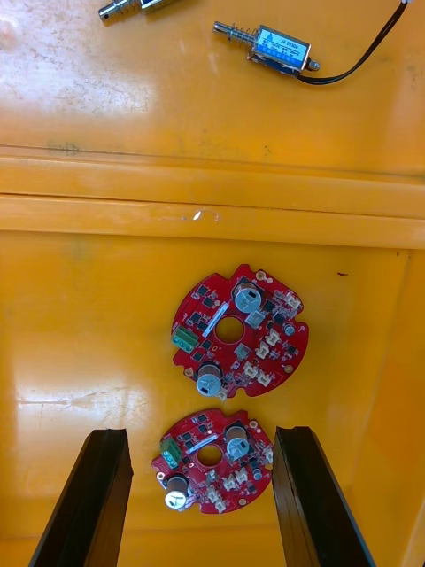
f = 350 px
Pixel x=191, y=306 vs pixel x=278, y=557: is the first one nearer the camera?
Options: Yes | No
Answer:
Yes
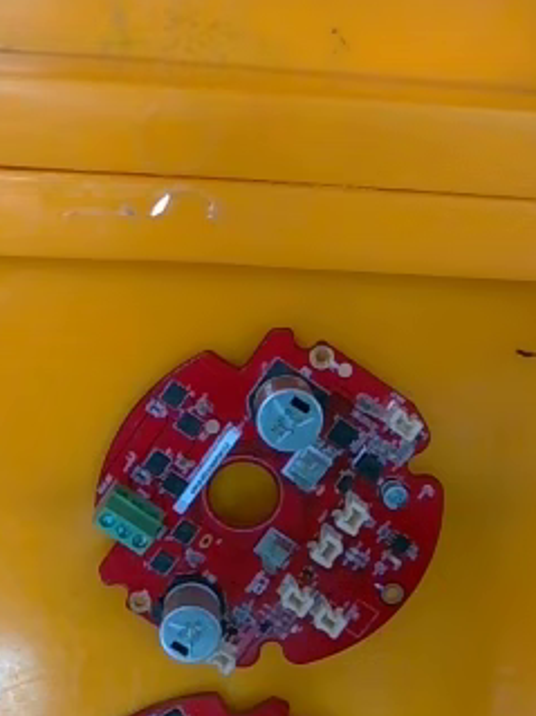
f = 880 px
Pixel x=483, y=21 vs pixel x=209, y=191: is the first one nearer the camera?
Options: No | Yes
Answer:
No
